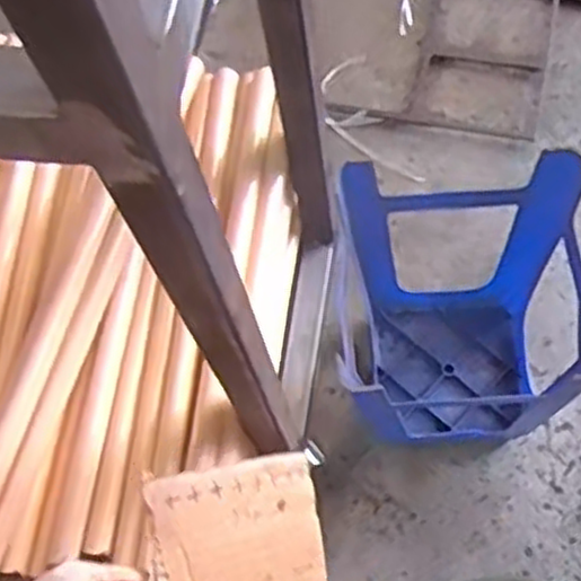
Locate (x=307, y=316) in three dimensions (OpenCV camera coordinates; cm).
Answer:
(2.3, 3.5, 110.0)

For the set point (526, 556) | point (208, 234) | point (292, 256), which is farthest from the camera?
point (526, 556)

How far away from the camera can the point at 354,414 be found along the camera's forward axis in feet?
4.670

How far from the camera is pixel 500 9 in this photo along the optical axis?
1.716 metres

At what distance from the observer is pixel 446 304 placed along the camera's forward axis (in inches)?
56.94

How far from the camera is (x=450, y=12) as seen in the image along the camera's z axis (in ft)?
5.649

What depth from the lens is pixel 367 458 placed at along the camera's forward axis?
1368mm

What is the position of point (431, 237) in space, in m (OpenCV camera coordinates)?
(0.260, -0.095, 1.554)

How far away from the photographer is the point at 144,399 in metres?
0.883

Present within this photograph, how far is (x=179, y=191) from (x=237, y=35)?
1.312 metres

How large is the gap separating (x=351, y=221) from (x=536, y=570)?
622 millimetres

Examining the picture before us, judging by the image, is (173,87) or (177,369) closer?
(173,87)

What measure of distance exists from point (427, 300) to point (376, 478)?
0.316 m

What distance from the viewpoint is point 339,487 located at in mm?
1354

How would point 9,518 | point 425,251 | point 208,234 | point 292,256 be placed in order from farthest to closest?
1. point 425,251
2. point 292,256
3. point 9,518
4. point 208,234

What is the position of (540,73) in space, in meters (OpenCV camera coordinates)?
(0.485, -0.416, 1.648)

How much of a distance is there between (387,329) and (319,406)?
0.178 m

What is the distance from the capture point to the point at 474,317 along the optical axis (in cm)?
144.4

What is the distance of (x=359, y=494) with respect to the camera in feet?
4.437

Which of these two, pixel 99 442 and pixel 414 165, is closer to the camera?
pixel 99 442

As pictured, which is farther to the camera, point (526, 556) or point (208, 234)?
point (526, 556)

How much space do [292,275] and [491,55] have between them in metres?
0.859

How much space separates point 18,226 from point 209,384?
0.283 metres
